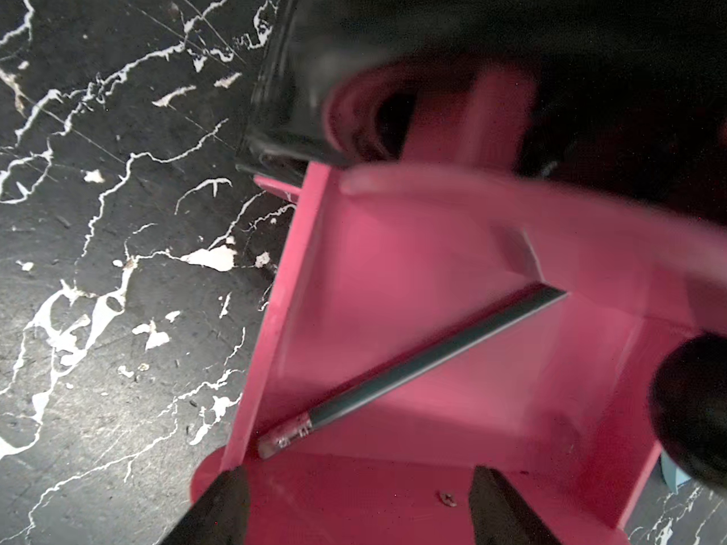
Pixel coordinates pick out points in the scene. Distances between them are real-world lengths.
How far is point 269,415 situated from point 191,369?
7.0cm

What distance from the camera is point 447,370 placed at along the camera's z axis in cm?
15.3

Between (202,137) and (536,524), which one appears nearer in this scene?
(536,524)

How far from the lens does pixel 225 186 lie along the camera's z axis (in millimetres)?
175

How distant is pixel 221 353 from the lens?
186 millimetres

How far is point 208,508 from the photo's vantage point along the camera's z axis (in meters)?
0.075

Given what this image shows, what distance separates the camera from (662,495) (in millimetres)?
345

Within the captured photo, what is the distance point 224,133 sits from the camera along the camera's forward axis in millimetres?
172

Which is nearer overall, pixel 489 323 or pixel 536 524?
pixel 536 524

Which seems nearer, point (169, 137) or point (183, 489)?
point (169, 137)

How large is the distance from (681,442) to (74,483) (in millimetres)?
223

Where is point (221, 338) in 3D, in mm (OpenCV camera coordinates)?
(-69, 30, 185)

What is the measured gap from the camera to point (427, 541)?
4.95 inches

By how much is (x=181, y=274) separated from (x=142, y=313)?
0.023 meters

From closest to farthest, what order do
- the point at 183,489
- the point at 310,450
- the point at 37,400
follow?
the point at 310,450 → the point at 37,400 → the point at 183,489

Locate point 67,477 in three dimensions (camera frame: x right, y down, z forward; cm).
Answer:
(-13.2, 8.5, 17.0)

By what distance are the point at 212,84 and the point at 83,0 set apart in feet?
0.168

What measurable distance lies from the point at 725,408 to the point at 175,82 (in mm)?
199

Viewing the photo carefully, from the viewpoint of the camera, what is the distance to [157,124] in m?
0.162

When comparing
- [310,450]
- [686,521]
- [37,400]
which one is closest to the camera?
[310,450]

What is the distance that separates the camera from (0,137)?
0.144 m

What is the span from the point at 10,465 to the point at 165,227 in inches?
4.48

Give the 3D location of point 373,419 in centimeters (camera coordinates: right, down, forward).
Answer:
(0.4, 5.3, 14.7)
